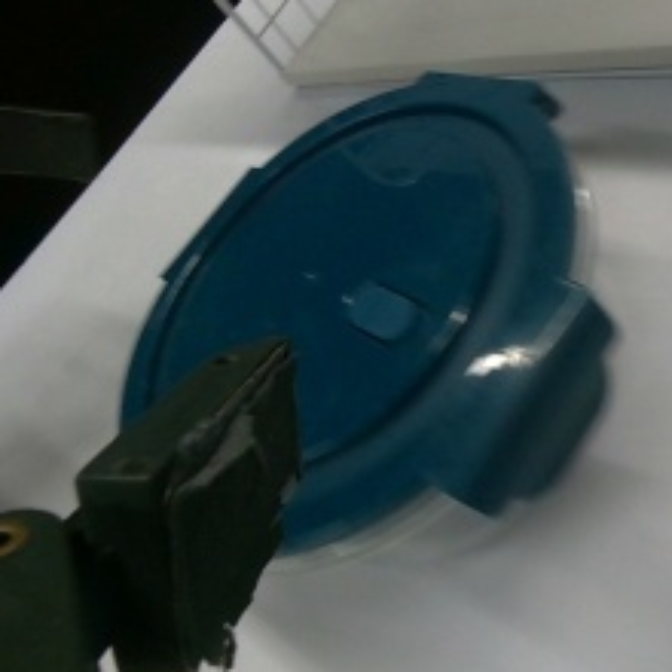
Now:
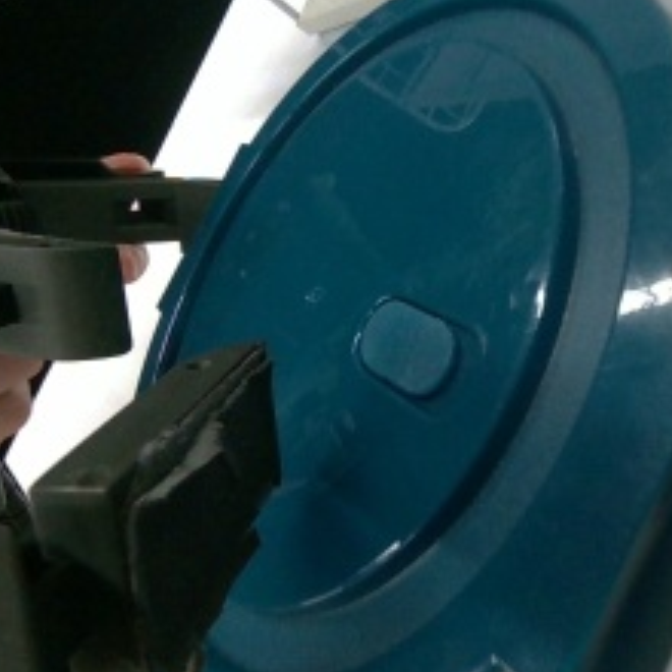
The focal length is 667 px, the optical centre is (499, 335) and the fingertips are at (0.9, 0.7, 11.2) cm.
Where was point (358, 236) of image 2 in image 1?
[346, 242]
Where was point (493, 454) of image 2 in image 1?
[431, 374]
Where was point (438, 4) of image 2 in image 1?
[421, 104]
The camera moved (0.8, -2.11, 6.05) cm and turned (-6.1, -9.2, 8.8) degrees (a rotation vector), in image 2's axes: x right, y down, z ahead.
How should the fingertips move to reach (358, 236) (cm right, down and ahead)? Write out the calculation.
Match in image 1: (346, 242)
Lens distortion: small
Corrected for the turn = (346, 242) rotated by (6.1, 9.2, -8.8) degrees = (436, 188)
Disparity in x = 436 − 358 = 78 px
Pixels from centre = 436 − 499 = -63 px
Depth = (focal length × move right − pixels from centre × move ahead) / disparity = (667 × 0.8 − (-63) × 6.05) / 78 = (533.6 − (-381.15)) / 78 = 914.75 / 78 = 11.7 cm
Right of the camera = (x − centre x) × depth / focal length = (358 − 499) × 11.7 / 667 = -2.5 cm
Down from the camera = (y − centre y) × depth / focal length = (236 − 335) × 11.7 / 667 = -1.7 cm
Offset = (right, down, depth) − fingertips = (-2.5, -1.7, 11.7) − (0.9, 0.7, 11.2) = (-3.4, -2.4, 0.5) cm
Is that point where the fingertips would close? no
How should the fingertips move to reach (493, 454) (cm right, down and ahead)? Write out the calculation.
Match in image 1: (431, 374)
Lens distortion: small
Corrected for the turn = (431, 374) rotated by (6.1, 9.2, -8.8) degrees = (539, 305)
Disparity in y = 305 − 454 = -149 px
Pixels from centre = 305 − 335 = -30 px
Depth = (focal length × move down − pixels from centre × move ahead) / disparity = (667 × (-2.11) − (-30) × 6.05) / (-149) = (-1407.37 − (-181.5)) / (-149) = -1225.87 / (-149) = 8.2 cm
Right of the camera = (x − centre x) × depth / focal length = (493 − 499) × 8.2 / 667 = -0.1 cm
Down from the camera = (y − centre y) × depth / focal length = (454 − 335) × 8.2 / 667 = 1.5 cm
Offset = (right, down, depth) − fingertips = (-0.1, 1.5, 8.2) − (0.9, 0.7, 11.2) = (-1.0, 0.8, -3.0) cm
Is that point where the fingertips would close? maybe
